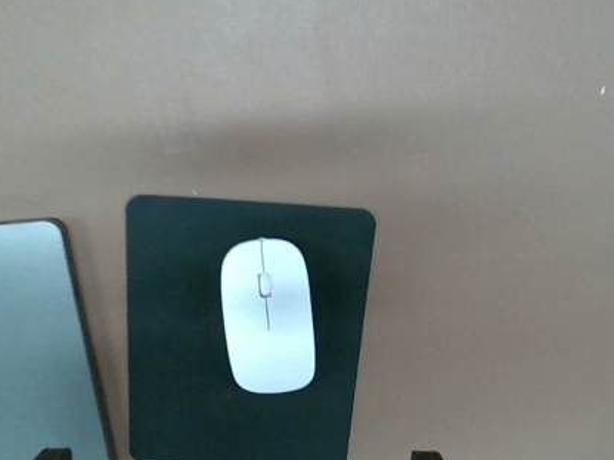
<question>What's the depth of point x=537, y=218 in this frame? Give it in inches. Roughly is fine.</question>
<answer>15 in.</answer>
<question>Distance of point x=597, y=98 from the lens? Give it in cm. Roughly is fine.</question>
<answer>37 cm.</answer>
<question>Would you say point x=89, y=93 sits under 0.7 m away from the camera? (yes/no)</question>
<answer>Yes.</answer>
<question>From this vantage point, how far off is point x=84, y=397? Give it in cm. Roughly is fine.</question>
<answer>39 cm.</answer>
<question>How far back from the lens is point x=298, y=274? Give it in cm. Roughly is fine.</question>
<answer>37 cm.</answer>
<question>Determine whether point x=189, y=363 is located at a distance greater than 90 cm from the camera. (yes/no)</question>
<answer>No.</answer>
